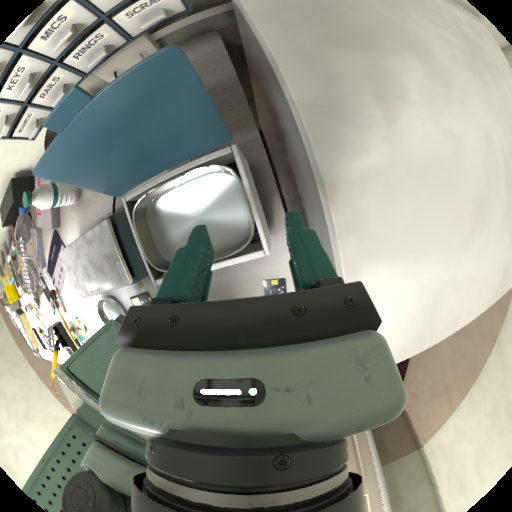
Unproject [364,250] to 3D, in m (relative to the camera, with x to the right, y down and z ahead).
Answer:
(0.093, -0.005, 0.154)

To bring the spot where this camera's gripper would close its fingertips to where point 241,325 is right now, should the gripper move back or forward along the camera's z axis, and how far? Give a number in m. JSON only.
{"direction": "back", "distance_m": 0.093}

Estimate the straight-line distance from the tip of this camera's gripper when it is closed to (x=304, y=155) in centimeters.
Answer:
13.2

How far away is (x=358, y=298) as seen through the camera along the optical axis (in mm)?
60

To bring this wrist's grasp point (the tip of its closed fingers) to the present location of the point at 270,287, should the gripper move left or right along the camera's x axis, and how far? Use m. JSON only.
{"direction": "right", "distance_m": 0.031}

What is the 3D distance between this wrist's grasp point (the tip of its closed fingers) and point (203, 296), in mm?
60

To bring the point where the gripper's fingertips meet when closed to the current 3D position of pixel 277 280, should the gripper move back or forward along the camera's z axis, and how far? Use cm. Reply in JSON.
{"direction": "forward", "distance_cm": 17.0}

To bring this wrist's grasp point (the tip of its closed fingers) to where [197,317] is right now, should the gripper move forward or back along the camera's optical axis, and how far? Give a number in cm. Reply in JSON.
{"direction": "back", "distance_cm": 8.8}

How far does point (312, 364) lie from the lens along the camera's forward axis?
0.04 metres

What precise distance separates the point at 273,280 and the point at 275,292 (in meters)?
0.02

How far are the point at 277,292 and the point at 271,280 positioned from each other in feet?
0.08

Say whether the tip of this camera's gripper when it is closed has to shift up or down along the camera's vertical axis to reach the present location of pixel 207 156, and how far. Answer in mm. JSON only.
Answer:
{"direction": "up", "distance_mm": 88}

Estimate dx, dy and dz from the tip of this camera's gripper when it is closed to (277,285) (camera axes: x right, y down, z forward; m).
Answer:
(0.042, 0.066, 0.173)

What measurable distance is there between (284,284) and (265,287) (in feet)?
0.10

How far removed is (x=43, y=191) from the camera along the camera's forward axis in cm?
20.3

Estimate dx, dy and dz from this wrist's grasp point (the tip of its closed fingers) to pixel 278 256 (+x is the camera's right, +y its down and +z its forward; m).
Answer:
(0.042, 0.018, 0.160)

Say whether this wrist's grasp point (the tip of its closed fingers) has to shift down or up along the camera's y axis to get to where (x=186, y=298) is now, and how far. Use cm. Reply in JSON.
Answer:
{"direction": "down", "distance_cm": 3.7}

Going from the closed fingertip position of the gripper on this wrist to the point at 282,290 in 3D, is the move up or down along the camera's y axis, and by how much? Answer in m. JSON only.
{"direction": "down", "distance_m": 0.074}

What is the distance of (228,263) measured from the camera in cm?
22.1

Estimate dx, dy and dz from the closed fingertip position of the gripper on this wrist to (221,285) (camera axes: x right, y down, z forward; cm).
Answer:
(-5.2, 6.8, 18.2)
